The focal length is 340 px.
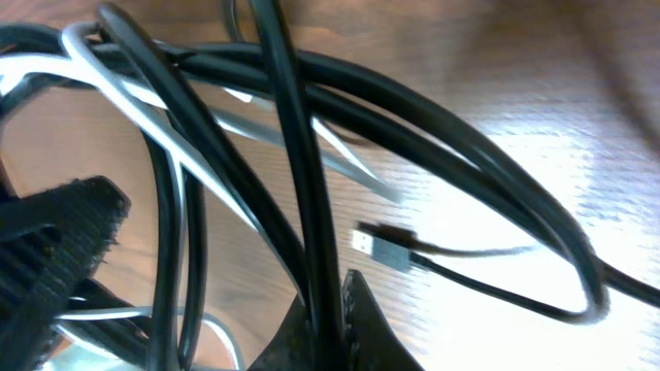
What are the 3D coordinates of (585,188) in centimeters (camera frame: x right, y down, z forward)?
(8.8, 0.1, 11.3)

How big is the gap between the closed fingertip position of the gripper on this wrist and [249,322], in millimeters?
233

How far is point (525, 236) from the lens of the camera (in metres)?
0.132

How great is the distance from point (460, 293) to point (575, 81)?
10.3 cm

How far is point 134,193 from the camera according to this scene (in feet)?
1.040

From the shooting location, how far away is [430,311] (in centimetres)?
17.6

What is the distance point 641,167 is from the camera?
103 millimetres

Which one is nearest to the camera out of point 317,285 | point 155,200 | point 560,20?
point 317,285

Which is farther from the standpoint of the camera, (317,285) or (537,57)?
(537,57)

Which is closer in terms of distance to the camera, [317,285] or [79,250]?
[317,285]

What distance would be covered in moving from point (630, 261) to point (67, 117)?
0.433 metres

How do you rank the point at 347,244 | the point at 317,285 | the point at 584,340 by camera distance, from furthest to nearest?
1. the point at 347,244
2. the point at 584,340
3. the point at 317,285

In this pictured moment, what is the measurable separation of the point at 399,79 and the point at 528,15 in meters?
0.046

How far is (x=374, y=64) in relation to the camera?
13.6 cm

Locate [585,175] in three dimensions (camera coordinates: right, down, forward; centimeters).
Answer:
(8.7, -0.3, 11.2)

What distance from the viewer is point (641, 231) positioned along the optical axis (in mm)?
110

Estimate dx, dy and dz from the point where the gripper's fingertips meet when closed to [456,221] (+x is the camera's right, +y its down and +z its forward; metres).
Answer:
(0.057, -0.019, 0.051)

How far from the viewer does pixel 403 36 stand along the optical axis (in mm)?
125

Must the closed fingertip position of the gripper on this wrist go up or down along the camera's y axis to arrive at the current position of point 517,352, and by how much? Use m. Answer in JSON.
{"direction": "down", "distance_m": 0.045}

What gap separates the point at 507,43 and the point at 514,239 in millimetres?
75

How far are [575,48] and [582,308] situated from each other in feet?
0.325

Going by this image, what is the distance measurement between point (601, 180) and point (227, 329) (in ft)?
1.069

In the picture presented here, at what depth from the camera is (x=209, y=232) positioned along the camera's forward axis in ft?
0.882

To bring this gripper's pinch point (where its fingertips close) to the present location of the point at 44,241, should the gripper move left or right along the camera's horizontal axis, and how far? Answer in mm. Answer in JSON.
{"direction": "left", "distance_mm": 82}

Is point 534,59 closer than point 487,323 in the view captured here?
Yes

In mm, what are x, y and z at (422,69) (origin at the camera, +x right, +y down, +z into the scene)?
(36, -44, 127)

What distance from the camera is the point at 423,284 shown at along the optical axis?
0.171 metres
